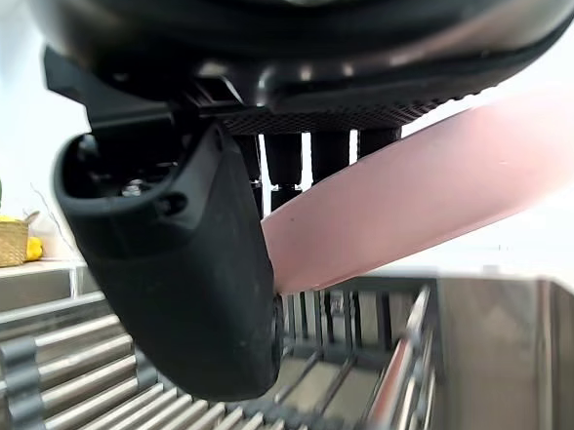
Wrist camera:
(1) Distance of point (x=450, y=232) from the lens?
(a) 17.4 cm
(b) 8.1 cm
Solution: (b) 8.1 cm
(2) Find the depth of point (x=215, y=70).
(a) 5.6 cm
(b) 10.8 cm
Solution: (a) 5.6 cm
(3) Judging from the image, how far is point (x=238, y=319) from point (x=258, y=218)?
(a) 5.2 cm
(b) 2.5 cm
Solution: (b) 2.5 cm
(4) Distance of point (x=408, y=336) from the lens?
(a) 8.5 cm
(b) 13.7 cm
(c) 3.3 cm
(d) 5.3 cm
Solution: (b) 13.7 cm
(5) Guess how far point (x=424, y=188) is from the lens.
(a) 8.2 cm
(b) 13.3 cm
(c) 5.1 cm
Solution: (a) 8.2 cm
